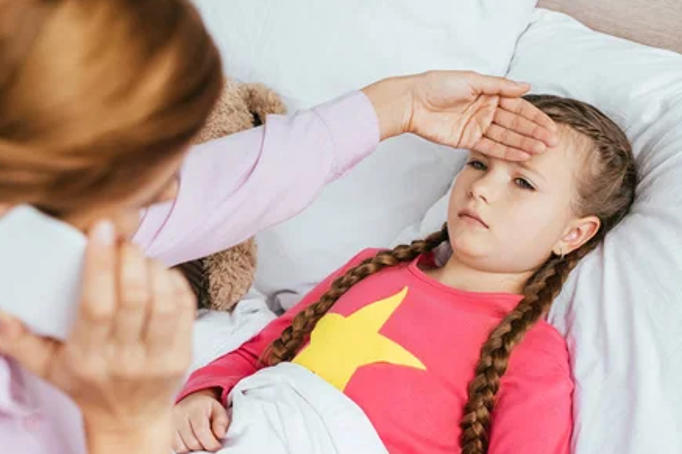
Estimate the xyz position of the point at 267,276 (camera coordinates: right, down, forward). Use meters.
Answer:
(-0.13, 0.09, 1.50)

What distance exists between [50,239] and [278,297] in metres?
0.99

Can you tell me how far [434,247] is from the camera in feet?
4.34

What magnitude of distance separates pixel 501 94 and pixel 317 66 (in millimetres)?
408

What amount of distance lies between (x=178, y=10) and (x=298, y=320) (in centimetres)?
75

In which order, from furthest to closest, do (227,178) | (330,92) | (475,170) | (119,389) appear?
(330,92) > (475,170) > (227,178) > (119,389)

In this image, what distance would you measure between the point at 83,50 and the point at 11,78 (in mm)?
43

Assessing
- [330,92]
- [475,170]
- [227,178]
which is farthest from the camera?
[330,92]

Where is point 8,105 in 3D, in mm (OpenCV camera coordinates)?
(-187, -69, 476)

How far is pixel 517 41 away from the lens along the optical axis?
150 centimetres

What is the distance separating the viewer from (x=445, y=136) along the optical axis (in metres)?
1.21

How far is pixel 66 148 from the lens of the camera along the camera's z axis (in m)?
0.50

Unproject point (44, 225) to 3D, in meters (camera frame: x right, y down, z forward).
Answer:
(-0.18, 0.00, 0.51)

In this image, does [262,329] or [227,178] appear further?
[262,329]

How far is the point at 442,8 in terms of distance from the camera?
147 cm

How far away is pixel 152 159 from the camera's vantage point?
532 mm

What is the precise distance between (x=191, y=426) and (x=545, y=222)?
55cm

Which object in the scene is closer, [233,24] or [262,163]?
[262,163]

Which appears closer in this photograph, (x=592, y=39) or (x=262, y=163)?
(x=262, y=163)

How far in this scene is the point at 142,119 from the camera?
51 cm

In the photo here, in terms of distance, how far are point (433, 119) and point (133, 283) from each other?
752 mm

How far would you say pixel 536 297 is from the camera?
1153 mm

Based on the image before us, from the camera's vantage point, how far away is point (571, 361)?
110 centimetres
